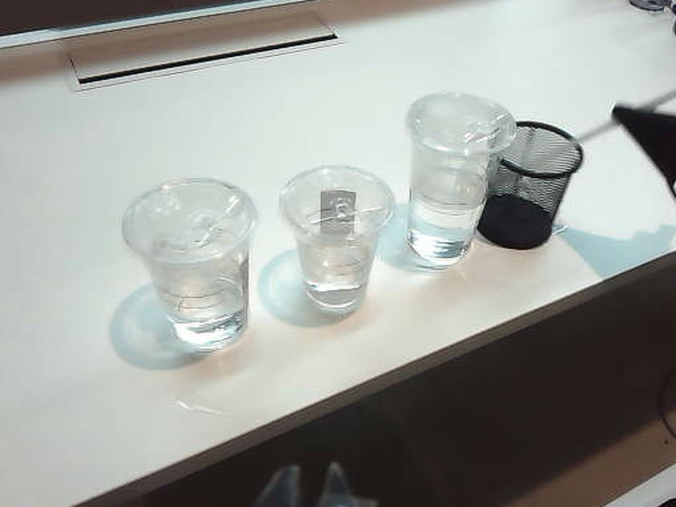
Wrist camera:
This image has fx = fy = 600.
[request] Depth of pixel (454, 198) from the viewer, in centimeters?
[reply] Close to 53.1 centimeters.
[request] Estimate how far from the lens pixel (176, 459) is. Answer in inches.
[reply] It's roughly 17.8 inches from the lens.
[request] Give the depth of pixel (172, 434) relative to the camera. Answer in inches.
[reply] 18.4 inches from the camera.
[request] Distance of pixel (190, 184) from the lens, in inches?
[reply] Approximately 18.9 inches.
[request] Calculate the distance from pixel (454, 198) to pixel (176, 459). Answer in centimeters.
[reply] 30.8 centimeters
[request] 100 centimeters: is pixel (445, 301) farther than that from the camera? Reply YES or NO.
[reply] NO
